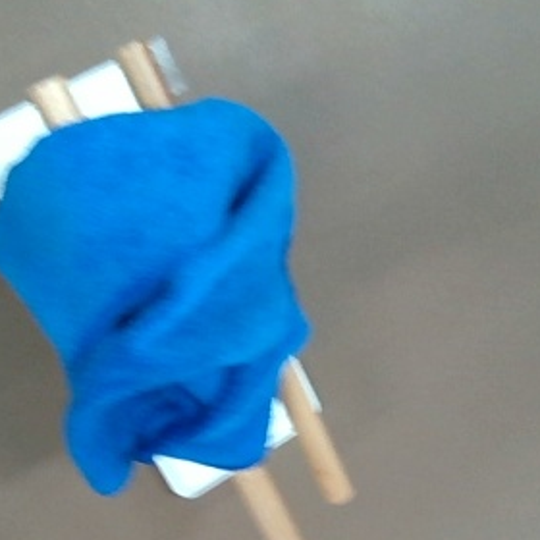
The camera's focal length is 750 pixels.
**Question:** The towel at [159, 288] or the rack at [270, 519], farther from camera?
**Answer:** the rack

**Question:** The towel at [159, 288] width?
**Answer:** 10.8 cm

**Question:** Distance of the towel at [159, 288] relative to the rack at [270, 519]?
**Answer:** 13.6 cm

